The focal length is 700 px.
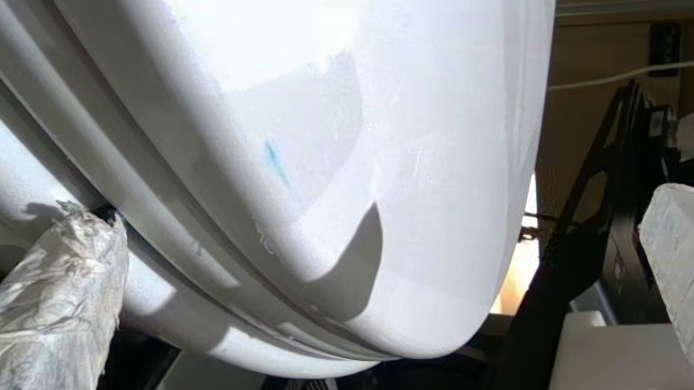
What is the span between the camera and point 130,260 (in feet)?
0.450

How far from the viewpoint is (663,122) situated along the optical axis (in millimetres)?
607

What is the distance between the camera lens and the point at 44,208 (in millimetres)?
118

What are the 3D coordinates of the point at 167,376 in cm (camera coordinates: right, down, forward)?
(-10.7, 10.7, 39.7)

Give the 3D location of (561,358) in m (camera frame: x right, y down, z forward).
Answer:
(0.131, 0.101, 0.424)

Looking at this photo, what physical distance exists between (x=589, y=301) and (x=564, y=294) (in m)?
0.017

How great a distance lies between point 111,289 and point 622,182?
50.1 centimetres

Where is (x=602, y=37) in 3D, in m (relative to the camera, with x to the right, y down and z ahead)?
(0.407, -0.250, 1.150)

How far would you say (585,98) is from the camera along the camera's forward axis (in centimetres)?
119.2

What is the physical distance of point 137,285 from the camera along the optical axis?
142 mm

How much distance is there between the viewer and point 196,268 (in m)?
0.142

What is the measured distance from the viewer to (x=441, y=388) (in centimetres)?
49.1

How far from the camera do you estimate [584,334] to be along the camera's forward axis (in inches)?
17.07

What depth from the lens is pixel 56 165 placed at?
0.116 m
